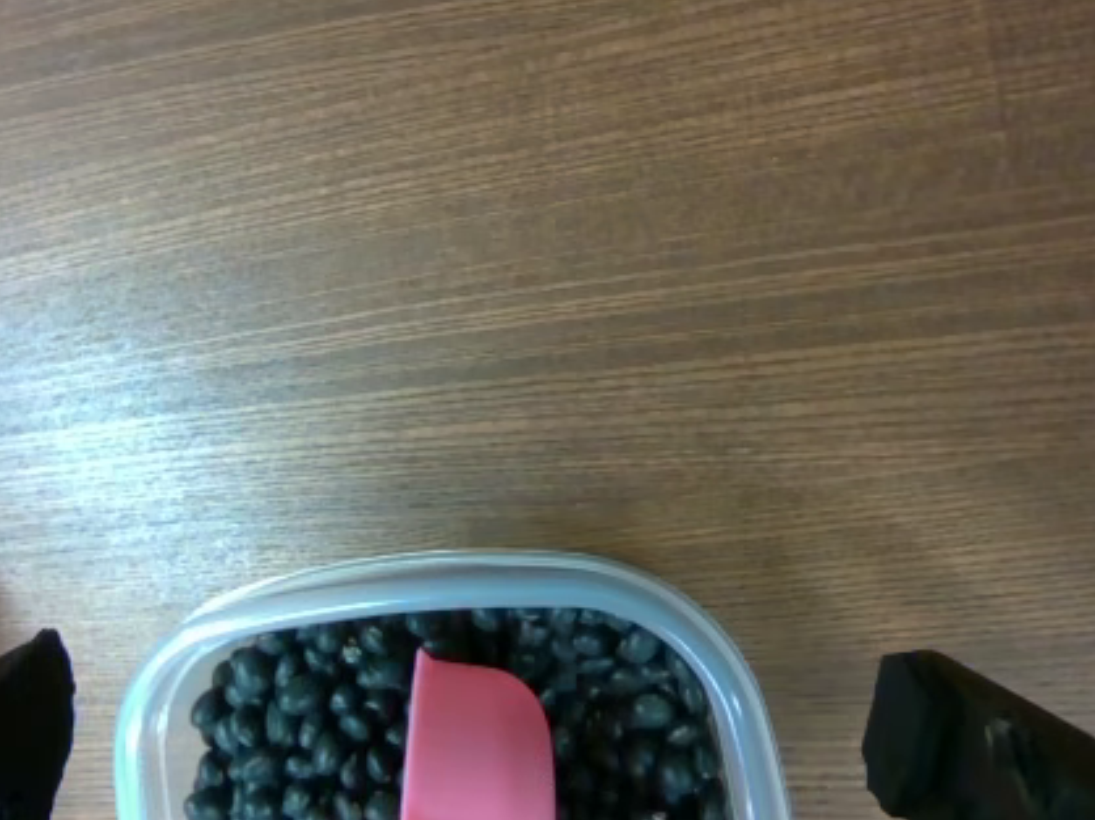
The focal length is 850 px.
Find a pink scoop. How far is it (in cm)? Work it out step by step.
Pixel: (472, 747)
Opposite edges: (407, 750), (551, 750)
Size in pixels = 551 − 407 = 144 px
True size ≈ 3.4 cm
Depth = focal length × true size / size in pixels = 850 × 3.4 / 144 = 20.1 cm
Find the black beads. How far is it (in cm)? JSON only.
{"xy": [284, 708], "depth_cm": 21.4}
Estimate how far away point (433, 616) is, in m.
0.216
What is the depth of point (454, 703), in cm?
19.8
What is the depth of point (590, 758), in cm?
22.1
